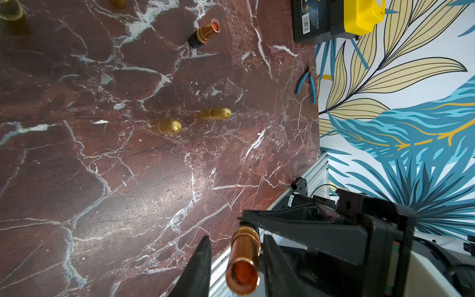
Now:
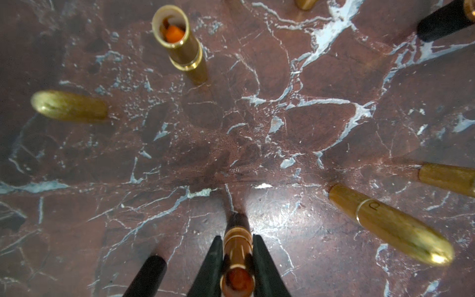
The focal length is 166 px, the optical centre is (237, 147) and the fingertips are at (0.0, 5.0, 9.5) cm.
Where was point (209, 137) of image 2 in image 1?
[39, 81]
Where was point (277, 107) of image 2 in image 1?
[105, 67]
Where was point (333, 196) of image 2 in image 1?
[155, 127]
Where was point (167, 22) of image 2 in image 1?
out of view
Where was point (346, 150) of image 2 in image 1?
[159, 100]
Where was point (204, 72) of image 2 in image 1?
[25, 26]
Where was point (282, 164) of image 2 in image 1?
[115, 106]
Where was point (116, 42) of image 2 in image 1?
out of view
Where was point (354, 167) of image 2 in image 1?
[165, 110]
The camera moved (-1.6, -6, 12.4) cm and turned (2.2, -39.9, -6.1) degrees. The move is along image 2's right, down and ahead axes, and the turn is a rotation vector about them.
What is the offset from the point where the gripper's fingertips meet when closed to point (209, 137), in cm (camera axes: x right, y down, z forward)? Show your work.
In image 1: (39, 81)
Lens distortion: small, but non-square pixels can throw off triangulation
Depth ≈ 13.6 cm
Right of the camera = (x − centre x) × depth / focal length = (209 − 237) × 13.6 / 166 = -2.3 cm
Down from the camera = (y − centre y) × depth / focal length = (137 − 147) × 13.6 / 166 = -0.8 cm
Offset = (right, down, depth) − fingertips = (-2.3, -0.8, 13.6) − (0.0, 5.0, 9.5) = (-2.3, -5.8, 4.1) cm
Is that point where the fingertips would close? no
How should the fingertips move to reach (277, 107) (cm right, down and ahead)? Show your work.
In image 1: (105, 67)
Lens distortion: small
With the camera's turn undone = (105, 67) rotated by (-2.2, 39.9, 6.1) degrees = (248, 85)
Disparity in x = 248 − 277 = -29 px
Pixels from centre = 248 − 237 = 11 px
Depth = (focal length × move right − pixels from centre × move ahead) / disparity = (166 × (-1.6) − 11 × 12.4) / (-29) = (-265.6 − 136.4) / (-29) = -402 / (-29) = 13.9 cm
Right of the camera ≈ 3.4 cm
Down from the camera ≈ -3.2 cm
Offset = (right, down, depth) − fingertips = (3.4, -3.2, 13.9) − (0.0, 5.0, 9.5) = (3.4, -8.2, 4.4) cm
Is that point where the fingertips would close? no
